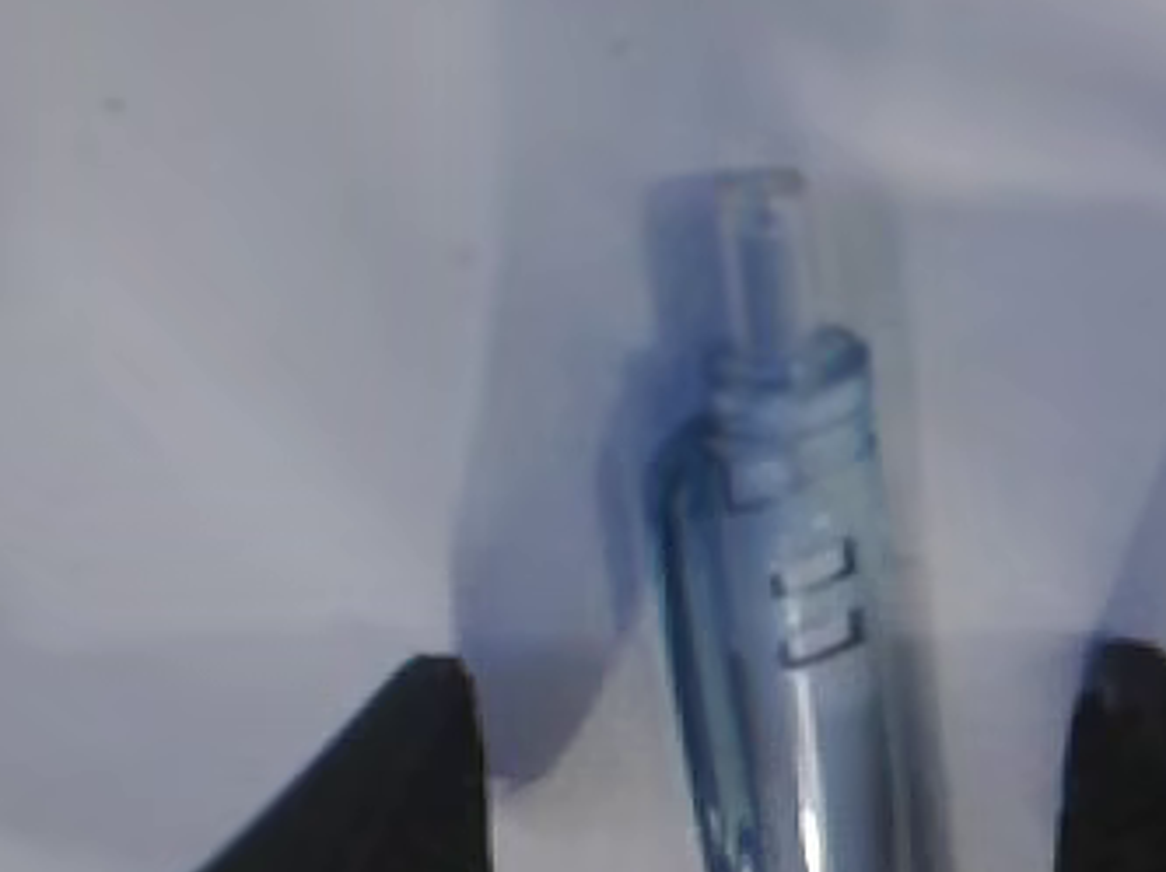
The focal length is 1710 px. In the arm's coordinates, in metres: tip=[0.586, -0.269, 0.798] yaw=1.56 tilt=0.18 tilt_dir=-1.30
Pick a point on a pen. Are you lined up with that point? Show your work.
Pen: at (765, 485)
Spot straight below the gripper: (761, 701)
Offset right in the image ~ 0.001 m
Offset up in the image ~ 0.021 m
Image right, in the arm's axes = (cos(yaw), sin(yaw)) = (cos(1.56), sin(1.56)) = (0.011, 1.000)
Image up, in the arm's axes = (-sin(yaw), cos(yaw)) = (-1.000, 0.011)
Move = offset right * image right + offset up * image up = 0.001 * (0.011, 1.000) + 0.021 * (-1.000, 0.011) = (-0.021, 0.001) m
New position = tip + move = (0.586, -0.269) + (-0.021, 0.001) = (0.565, -0.268) m
Distance to move = sqrt((-0.021)**2 + 0.001**2) = 0.021 m
Lined up (within 0.02 m)? 0.021 >= 0.02, so no
